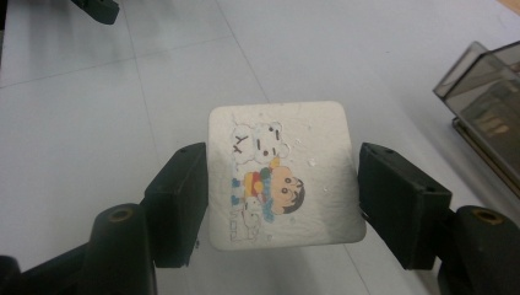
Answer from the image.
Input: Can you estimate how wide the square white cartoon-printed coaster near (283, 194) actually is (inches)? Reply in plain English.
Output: The true width of the square white cartoon-printed coaster near (283, 194) is 1.9 in.
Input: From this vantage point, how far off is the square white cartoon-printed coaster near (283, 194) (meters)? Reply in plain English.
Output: The distance from the camera to the square white cartoon-printed coaster near (283, 194) is 0.086 m.
